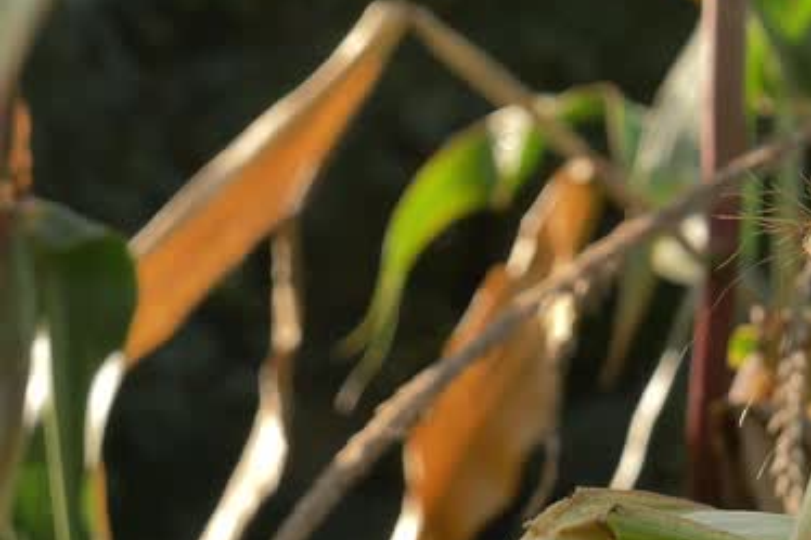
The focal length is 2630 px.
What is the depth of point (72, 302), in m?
0.880
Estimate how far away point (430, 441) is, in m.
1.054
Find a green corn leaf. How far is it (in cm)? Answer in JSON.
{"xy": [460, 196], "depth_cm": 120.9}
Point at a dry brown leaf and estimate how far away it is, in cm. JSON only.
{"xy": [252, 185], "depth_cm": 105.6}
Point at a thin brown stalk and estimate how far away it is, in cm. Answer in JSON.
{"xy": [716, 157], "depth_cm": 96.0}
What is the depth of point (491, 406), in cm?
107.5
